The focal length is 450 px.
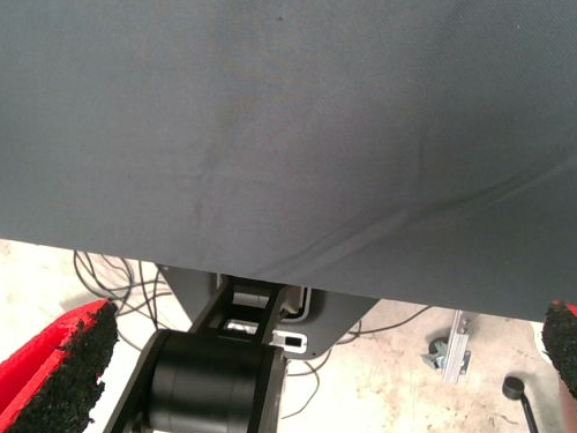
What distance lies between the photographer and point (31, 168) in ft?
0.850

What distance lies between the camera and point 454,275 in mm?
255

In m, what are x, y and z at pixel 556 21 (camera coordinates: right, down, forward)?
(0.116, -0.084, 0.189)

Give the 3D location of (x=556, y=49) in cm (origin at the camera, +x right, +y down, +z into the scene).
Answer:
(11.9, -7.4, 19.4)

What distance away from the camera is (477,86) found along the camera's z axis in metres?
0.206

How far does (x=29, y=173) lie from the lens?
26.2 centimetres

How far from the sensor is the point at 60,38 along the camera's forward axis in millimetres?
221

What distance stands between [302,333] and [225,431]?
0.541 m

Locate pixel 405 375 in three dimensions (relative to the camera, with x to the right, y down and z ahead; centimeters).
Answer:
(41.3, 56.1, 155.8)

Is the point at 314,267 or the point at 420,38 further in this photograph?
the point at 314,267

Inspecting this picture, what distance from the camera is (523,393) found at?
1473mm

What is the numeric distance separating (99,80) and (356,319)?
2.875ft

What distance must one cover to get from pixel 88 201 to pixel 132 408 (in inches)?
13.09

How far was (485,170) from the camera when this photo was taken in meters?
0.224

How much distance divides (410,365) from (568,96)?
58.09 inches

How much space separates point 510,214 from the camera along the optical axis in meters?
0.233

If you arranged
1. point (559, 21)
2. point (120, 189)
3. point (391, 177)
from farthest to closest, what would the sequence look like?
1. point (120, 189)
2. point (391, 177)
3. point (559, 21)

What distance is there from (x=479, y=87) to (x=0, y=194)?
279 millimetres

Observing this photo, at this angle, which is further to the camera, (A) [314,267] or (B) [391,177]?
(A) [314,267]

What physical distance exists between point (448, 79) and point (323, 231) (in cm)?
10.2

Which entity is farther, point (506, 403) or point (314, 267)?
point (506, 403)

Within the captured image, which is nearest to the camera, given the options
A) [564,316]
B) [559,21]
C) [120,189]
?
[564,316]

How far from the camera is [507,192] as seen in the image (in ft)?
0.747
